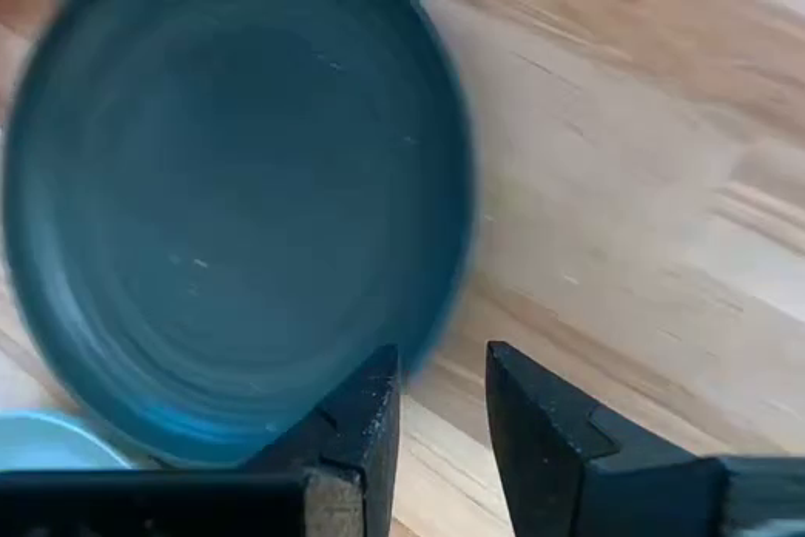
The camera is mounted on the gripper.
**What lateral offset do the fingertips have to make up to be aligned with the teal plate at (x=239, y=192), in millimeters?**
To be in line with the teal plate at (x=239, y=192), the fingertips should slide 72 mm left.

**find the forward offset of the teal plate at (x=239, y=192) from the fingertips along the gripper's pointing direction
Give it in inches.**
The axial distance from the jaws to the teal plate at (x=239, y=192) is 4.0 in.

